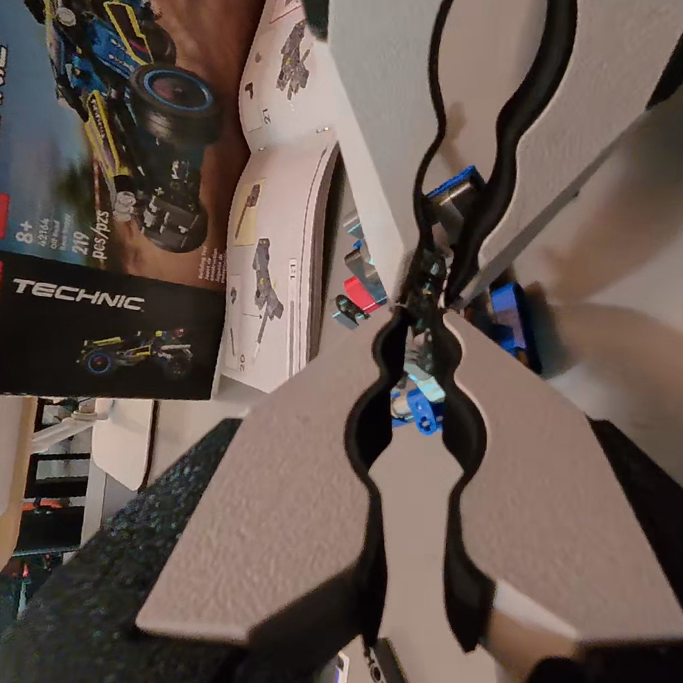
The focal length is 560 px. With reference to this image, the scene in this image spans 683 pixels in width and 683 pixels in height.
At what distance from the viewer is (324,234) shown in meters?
0.28

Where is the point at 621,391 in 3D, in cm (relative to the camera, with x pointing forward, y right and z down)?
(14.2, 7.6, 1.4)

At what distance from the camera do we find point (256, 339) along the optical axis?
31.4 cm

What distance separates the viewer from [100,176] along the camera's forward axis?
0.30 meters

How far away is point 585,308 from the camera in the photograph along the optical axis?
0.15 meters

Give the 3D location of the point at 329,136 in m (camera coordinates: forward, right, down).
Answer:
(0.277, -0.003, -0.097)

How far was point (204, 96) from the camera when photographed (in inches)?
13.17

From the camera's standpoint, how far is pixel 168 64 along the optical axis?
0.32 meters

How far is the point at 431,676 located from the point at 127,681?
6.22 inches

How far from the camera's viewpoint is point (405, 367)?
0.469 ft

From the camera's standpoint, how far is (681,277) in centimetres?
13.3

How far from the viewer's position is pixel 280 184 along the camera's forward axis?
0.30 m

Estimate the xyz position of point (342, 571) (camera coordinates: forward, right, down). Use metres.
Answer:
(0.070, 0.001, 0.029)
